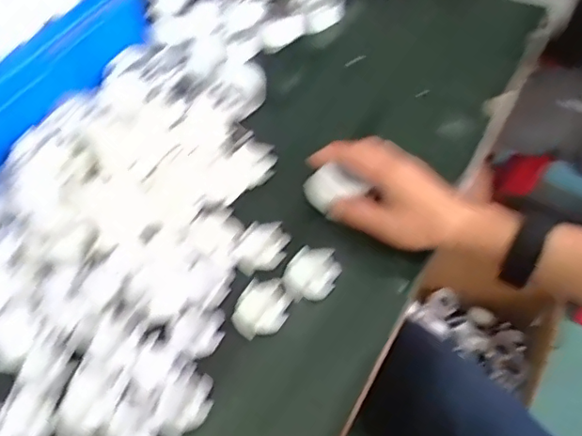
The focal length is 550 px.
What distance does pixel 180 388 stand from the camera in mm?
411

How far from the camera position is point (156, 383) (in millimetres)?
416

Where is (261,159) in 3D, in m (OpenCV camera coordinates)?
(-0.028, -0.057, 0.536)

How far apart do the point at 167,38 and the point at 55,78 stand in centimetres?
15.1

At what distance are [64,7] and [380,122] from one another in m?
0.453

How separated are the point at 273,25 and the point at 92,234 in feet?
1.137

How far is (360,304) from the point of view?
0.533m

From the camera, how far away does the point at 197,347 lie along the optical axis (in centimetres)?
43.4

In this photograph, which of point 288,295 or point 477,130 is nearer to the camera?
point 288,295

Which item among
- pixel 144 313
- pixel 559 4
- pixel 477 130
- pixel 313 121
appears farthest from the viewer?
pixel 313 121

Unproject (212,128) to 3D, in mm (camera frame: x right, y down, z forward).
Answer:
(-81, -92, 560)

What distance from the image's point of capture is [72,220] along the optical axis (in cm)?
46.0

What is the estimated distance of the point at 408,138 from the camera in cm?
80.7

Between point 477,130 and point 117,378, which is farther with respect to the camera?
point 477,130

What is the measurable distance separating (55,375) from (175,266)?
0.406 ft

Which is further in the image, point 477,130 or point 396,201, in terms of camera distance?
point 477,130

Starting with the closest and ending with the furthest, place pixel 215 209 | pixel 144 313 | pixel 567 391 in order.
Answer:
pixel 144 313
pixel 215 209
pixel 567 391

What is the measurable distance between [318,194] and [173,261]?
139mm

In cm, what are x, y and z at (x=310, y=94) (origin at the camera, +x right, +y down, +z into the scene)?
(3.0, -18.7, 82.8)

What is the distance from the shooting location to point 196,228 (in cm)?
48.5

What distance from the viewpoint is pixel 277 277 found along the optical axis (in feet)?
1.515

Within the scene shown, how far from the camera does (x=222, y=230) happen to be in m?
0.483

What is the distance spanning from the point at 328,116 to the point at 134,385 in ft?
1.777
